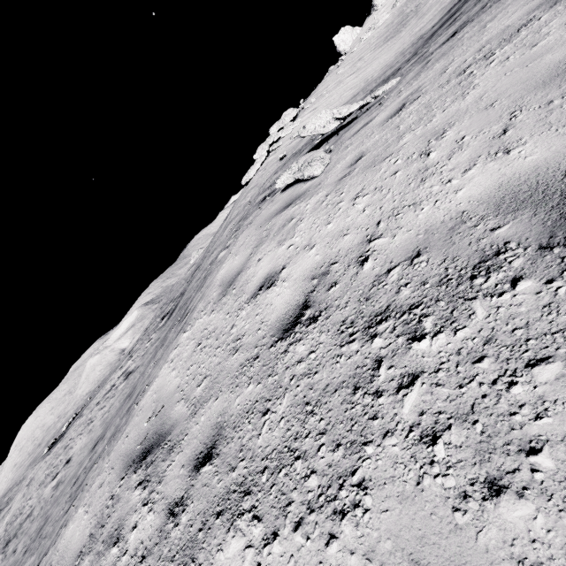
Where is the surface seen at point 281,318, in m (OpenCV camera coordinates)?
(-0.01, 0.38, 2.98)

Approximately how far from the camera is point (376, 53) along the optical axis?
21.4 meters

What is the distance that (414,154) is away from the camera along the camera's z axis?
9.84 feet

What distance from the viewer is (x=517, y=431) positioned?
1042 mm

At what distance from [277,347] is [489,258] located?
1.79 meters

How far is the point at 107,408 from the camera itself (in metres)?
15.2

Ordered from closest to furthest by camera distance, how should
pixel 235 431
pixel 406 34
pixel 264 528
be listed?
pixel 264 528 < pixel 235 431 < pixel 406 34

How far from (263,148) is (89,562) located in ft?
73.5

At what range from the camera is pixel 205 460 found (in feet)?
7.50

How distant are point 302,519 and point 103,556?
251 centimetres

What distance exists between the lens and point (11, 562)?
1021 centimetres

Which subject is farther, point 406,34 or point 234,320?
point 406,34

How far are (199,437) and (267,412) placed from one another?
0.90 m

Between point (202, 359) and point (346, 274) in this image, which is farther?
point (202, 359)

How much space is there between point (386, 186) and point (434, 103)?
5.58 ft

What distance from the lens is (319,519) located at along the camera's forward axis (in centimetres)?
133

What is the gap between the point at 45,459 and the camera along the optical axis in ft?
69.7

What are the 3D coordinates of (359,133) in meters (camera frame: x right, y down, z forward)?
(1.45, -2.82, 5.35)

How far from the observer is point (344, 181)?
387cm

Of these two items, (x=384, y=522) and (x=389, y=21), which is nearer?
(x=384, y=522)

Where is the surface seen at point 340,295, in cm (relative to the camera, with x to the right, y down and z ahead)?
(51, 11, 249)

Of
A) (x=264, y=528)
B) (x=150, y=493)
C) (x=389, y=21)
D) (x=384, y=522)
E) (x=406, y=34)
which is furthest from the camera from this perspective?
(x=389, y=21)

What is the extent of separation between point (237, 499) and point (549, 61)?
13.9 ft
